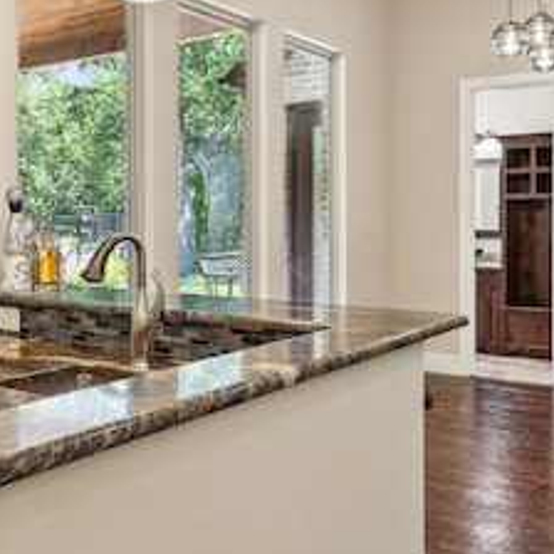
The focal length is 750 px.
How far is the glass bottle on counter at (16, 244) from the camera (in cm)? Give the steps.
Edge pixels: (16, 184), (16, 291)
Real size ≈ 38.0 cm
Size in pixels = 291 − 184 = 107 px
Depth = focal length × real size ÷ size in pixels = 750 × 38.0 ÷ 107 = 266.4 cm
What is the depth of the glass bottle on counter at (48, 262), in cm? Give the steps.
Edge pixels: (47, 226), (46, 289)
Real size ≈ 22.6 cm
Size in pixels = √((47 − 46)² + (289 − 226)²) = 63 px
Depth = focal length × real size ÷ size in pixels = 750 × 22.6 ÷ 63 = 269.0 cm
